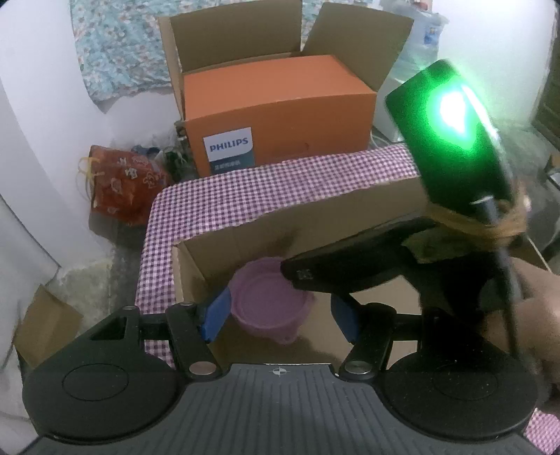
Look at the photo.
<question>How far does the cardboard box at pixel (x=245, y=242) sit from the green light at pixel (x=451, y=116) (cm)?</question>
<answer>about 17.9 cm</answer>
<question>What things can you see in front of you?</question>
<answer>Cardboard boxes, a round pink object, a checkered cloth, a brown bag and black gripper parts.</answer>
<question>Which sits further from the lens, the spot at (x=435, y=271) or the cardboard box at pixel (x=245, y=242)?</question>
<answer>the cardboard box at pixel (x=245, y=242)</answer>
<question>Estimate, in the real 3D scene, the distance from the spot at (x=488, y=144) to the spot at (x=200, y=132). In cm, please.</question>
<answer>about 49.0 cm</answer>
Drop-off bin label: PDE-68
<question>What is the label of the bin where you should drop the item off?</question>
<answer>The drop-off bin is labelled PDE-68.</answer>
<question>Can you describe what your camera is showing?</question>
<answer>A black gripper is reaching into an open cardboard box with a round pink object inside, on a checkered cloth with an orange-brown box behind it.</answer>
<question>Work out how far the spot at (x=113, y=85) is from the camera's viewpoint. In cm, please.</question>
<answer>about 87.8 cm</answer>
